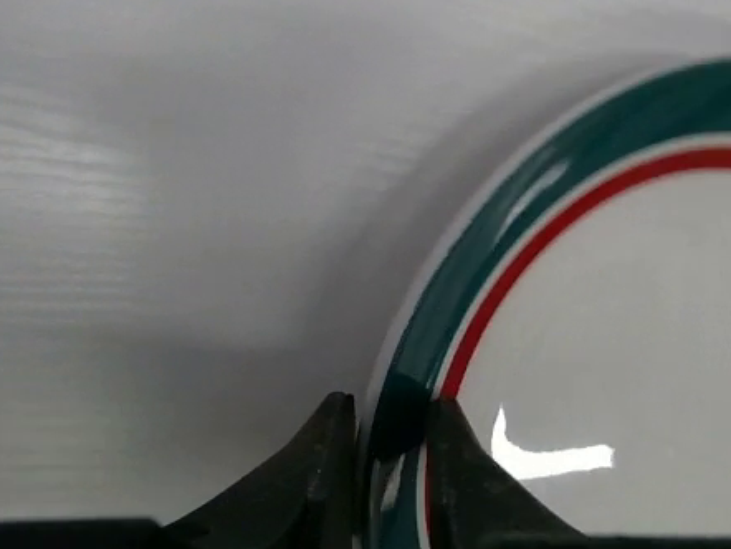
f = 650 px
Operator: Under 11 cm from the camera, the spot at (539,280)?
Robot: No
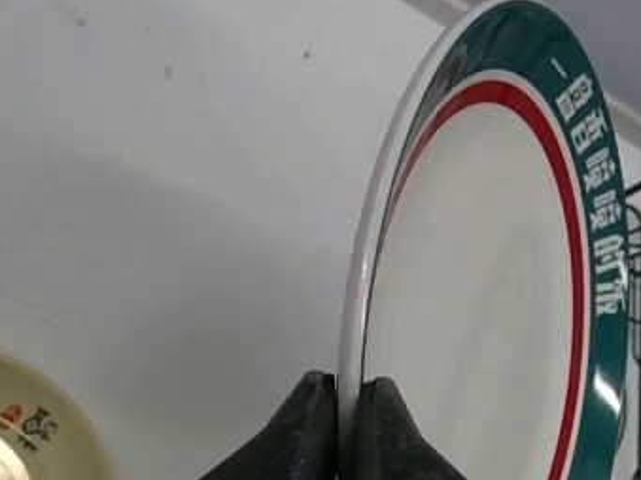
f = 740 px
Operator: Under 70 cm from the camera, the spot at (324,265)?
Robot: Yes
